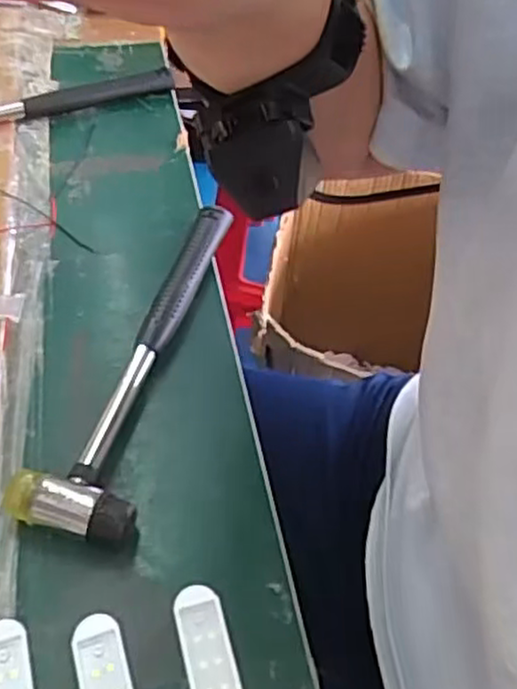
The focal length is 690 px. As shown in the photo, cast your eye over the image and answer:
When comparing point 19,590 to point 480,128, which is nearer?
point 480,128

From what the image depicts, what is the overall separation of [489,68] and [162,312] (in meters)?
0.227

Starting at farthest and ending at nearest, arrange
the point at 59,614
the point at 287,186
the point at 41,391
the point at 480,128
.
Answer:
the point at 41,391 → the point at 59,614 → the point at 480,128 → the point at 287,186

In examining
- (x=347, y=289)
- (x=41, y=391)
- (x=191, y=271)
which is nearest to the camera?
(x=41, y=391)

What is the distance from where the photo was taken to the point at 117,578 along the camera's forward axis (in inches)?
12.95

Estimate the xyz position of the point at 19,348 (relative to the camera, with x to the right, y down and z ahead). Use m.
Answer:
(-0.141, 0.002, 0.406)

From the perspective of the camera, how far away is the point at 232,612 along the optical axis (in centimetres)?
32.7

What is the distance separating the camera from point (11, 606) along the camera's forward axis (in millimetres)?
319

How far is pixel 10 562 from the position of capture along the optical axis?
331 mm

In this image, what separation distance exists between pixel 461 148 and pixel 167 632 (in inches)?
9.57

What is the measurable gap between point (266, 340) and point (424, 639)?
17.31 inches

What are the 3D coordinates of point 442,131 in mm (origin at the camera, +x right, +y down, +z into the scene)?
(84, -98, 311)

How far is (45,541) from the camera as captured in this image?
0.337 metres

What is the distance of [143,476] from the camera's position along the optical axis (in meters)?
0.363

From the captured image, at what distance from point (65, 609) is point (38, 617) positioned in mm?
12

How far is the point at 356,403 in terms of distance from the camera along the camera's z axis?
22.39 inches

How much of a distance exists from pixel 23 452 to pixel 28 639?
0.093 metres

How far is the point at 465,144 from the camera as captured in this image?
28.4 centimetres

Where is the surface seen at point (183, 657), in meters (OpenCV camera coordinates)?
(-0.032, 0.130, 0.310)

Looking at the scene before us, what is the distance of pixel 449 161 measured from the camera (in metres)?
0.293

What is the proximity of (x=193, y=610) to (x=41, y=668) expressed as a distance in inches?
2.63
